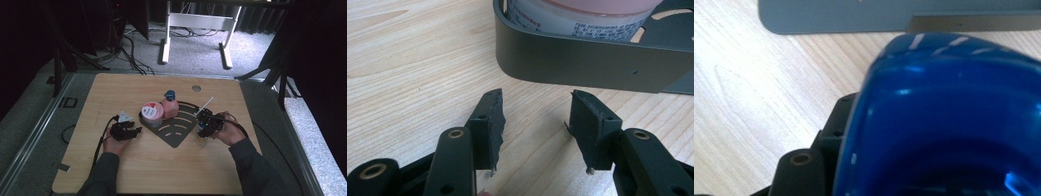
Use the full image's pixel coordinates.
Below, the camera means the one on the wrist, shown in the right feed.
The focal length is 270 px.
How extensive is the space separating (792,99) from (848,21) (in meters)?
0.068

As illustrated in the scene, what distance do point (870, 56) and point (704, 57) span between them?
11.6 cm

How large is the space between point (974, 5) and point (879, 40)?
0.073 meters

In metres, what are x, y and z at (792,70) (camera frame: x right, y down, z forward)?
(-0.053, -0.020, 0.194)

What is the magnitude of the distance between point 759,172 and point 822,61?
9.2cm

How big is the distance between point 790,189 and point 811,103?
0.440 feet

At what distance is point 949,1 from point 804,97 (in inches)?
4.87

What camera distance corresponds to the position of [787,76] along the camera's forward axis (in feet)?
0.637

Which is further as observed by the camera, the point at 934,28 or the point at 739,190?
the point at 739,190

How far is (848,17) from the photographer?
19.2 centimetres

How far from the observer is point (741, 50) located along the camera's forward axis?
0.195 metres

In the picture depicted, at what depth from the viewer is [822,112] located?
194 mm

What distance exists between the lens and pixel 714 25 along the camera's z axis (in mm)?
195

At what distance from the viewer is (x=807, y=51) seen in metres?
0.194

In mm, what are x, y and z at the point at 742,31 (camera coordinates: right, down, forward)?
(-87, -46, 194)

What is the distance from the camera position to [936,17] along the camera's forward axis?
0.511 ft

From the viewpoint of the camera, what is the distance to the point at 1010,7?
189 millimetres

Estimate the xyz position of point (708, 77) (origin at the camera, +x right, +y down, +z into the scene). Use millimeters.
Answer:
(-111, -14, 196)

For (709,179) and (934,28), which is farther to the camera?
(709,179)

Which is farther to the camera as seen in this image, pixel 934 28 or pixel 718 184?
pixel 718 184

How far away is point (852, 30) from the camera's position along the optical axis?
0.192 m
